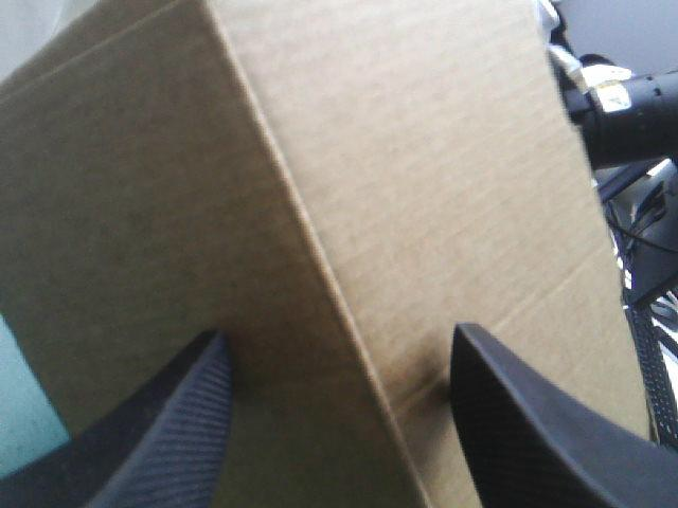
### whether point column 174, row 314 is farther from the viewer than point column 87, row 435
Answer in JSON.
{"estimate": true}

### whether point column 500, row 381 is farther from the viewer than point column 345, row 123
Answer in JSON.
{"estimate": false}

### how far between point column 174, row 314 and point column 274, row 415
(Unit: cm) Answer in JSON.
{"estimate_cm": 3.3}

